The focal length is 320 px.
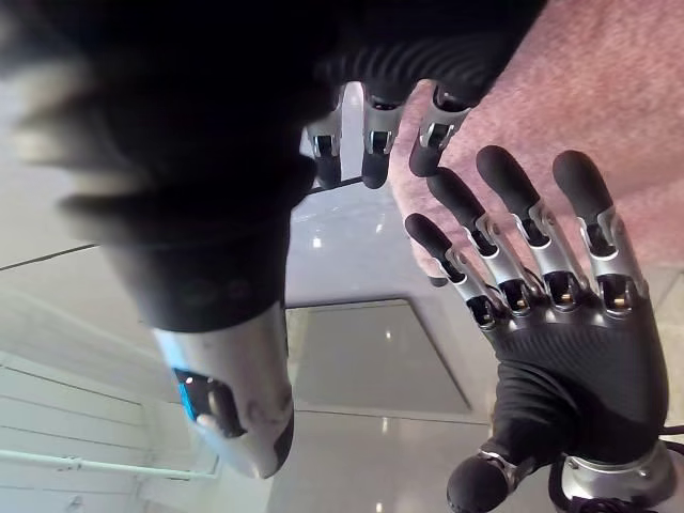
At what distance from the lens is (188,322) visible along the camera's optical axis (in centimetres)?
6.4

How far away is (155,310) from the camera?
2.46 inches

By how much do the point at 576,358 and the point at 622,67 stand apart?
0.16 m

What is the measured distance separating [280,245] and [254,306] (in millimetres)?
15

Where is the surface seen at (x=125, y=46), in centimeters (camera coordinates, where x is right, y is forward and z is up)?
(-2.8, 4.3, 3.0)

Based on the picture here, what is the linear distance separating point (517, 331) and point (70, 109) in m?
0.20

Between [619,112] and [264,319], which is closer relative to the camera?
[264,319]

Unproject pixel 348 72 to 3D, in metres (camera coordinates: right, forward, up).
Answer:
(0.003, 0.066, 0.040)

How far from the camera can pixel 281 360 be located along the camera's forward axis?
8.1cm

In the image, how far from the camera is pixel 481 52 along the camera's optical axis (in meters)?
0.07

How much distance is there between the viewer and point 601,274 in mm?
158

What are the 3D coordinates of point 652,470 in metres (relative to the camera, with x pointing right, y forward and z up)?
(0.174, 0.171, -0.111)

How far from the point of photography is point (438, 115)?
13.1cm

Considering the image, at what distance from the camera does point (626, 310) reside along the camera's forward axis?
0.507 feet

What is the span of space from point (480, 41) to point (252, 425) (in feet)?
0.34

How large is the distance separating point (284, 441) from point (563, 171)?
16.0 centimetres

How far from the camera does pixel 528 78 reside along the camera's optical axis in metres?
0.19

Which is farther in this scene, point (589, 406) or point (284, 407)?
point (589, 406)

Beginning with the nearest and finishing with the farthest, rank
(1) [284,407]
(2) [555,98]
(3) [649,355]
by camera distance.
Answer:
(1) [284,407] < (3) [649,355] < (2) [555,98]

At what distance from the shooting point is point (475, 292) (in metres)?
0.19

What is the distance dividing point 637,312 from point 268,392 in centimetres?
17.7

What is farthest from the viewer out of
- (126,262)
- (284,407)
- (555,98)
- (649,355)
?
(555,98)
